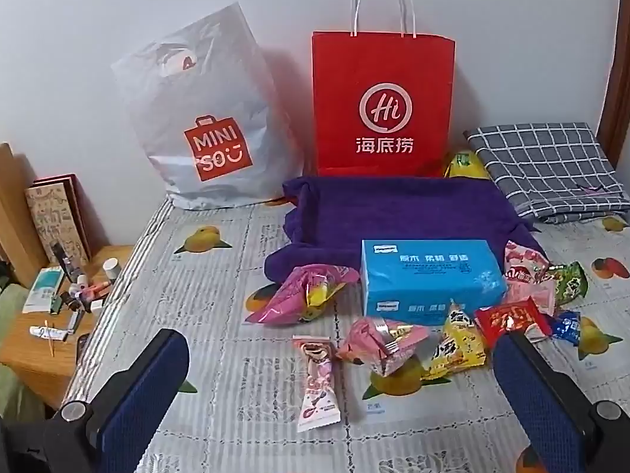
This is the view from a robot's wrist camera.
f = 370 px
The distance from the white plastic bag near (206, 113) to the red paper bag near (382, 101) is 27.2 cm.
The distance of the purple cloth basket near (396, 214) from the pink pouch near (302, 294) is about 26.3 cm.
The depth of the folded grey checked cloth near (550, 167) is 63.6 cm.
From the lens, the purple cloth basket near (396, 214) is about 57.3 cm away.
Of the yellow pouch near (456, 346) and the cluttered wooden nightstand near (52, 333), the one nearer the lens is the yellow pouch.
